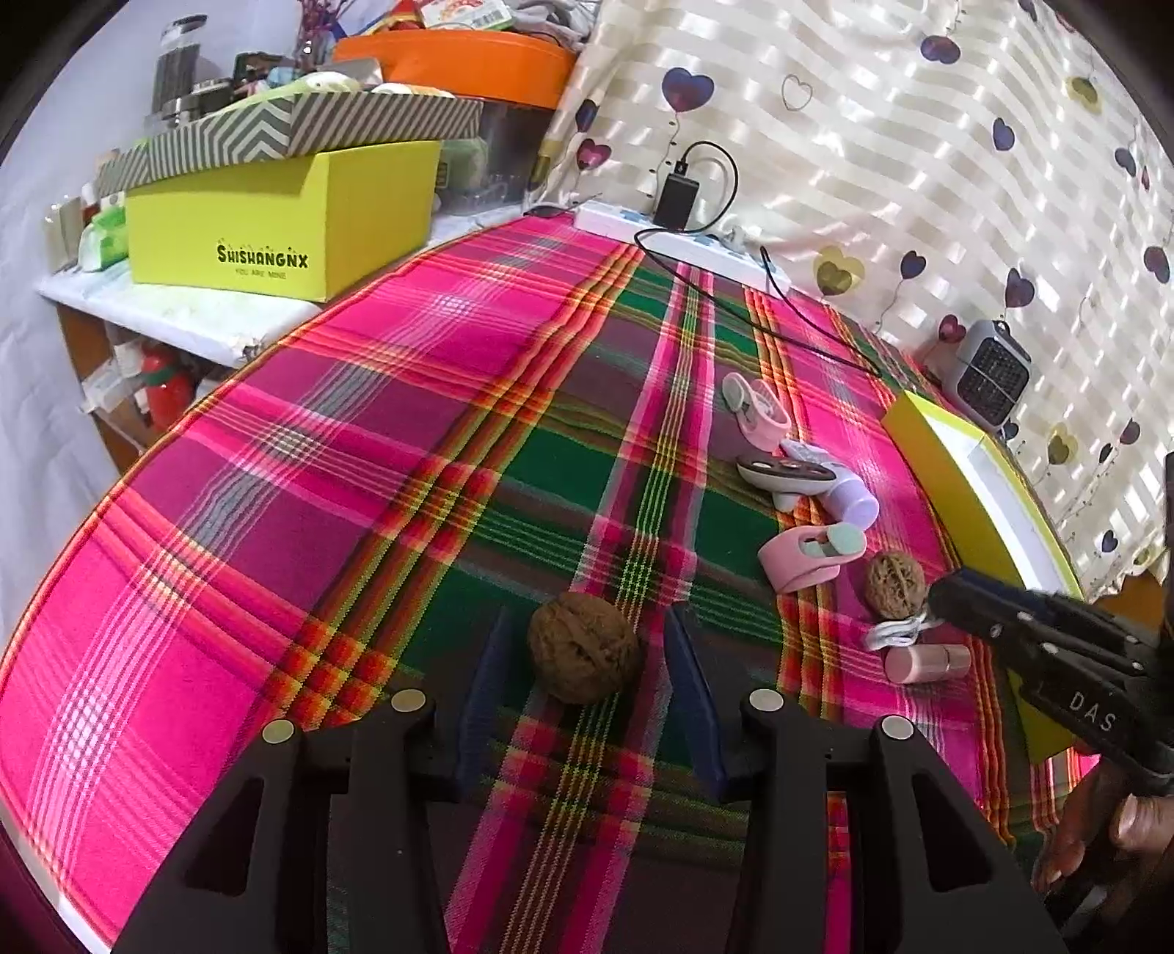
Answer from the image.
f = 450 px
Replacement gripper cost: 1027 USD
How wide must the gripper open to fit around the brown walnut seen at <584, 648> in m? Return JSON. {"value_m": 0.028}
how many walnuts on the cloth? There are two walnuts.
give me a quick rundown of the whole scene A black gripper is reaching over a surface covered in a bright plaid cloth, with its jaws around a brown wrinkled nut. Small pink, purple and white items sit to the right near an open yellow box, and a second gripper arm comes in from that side. A power strip, a patterned curtain and a shelf of storage boxes are in the background.
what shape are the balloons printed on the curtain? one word Heart
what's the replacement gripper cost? 1027 USD
